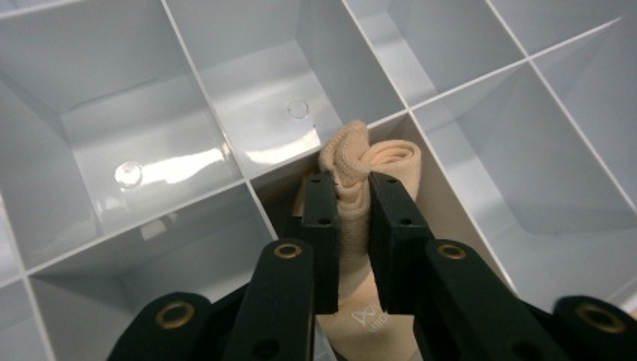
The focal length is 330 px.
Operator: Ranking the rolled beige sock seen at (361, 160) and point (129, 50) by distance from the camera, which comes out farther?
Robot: point (129, 50)
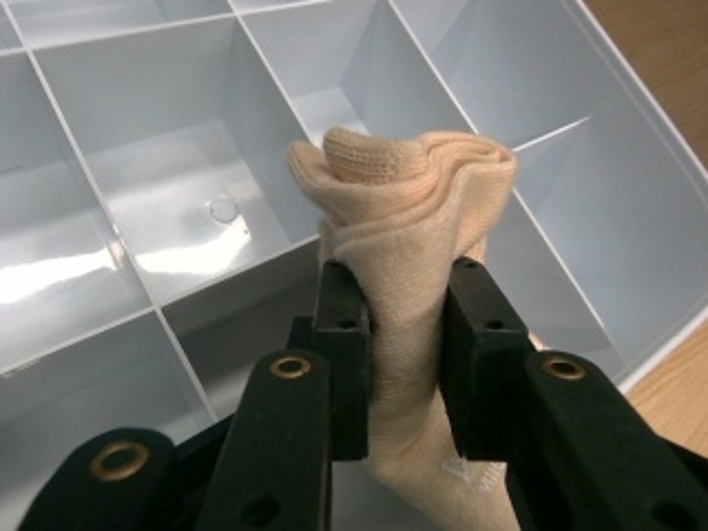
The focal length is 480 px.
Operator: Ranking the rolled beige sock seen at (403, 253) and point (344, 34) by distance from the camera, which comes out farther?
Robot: point (344, 34)
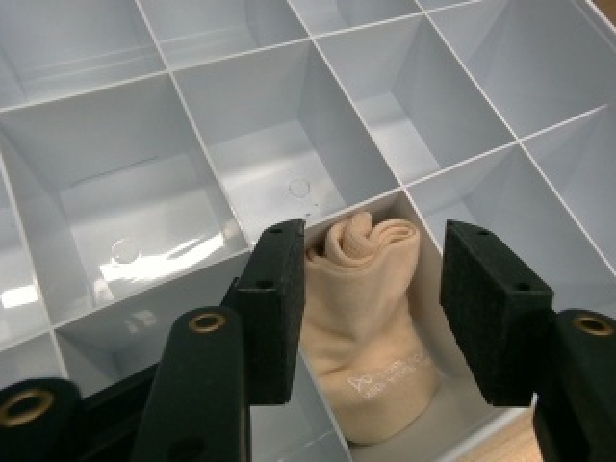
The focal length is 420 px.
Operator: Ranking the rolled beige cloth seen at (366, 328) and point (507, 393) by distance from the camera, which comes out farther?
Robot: the rolled beige cloth seen at (366, 328)
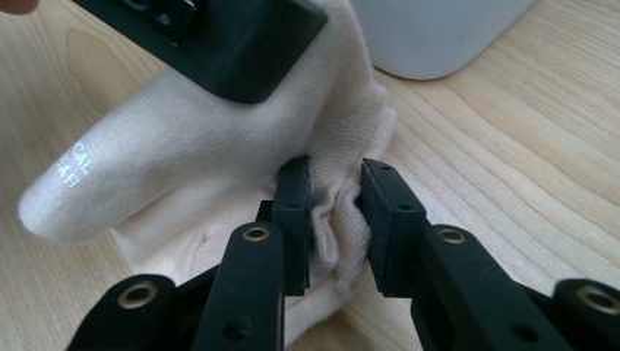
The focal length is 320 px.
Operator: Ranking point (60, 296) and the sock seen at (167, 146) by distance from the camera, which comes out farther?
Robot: point (60, 296)
